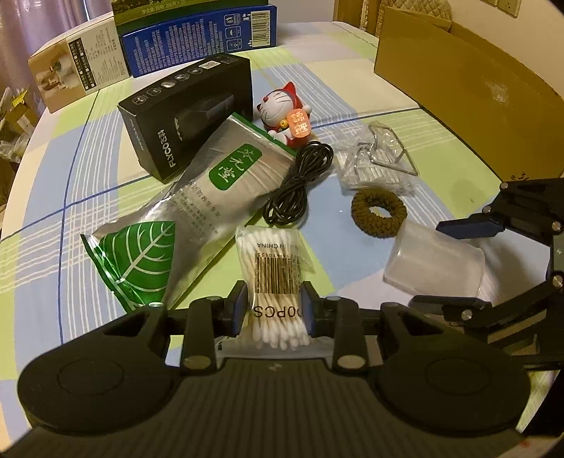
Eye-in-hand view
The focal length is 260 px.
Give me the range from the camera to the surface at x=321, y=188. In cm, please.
23.3 cm
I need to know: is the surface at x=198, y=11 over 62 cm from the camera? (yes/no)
no
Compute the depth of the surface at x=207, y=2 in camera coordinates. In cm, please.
31.8 cm
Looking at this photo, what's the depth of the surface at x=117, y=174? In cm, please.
24.6 cm
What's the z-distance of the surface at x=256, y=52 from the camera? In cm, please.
41.3 cm
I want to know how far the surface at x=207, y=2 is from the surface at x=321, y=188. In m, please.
0.387 m
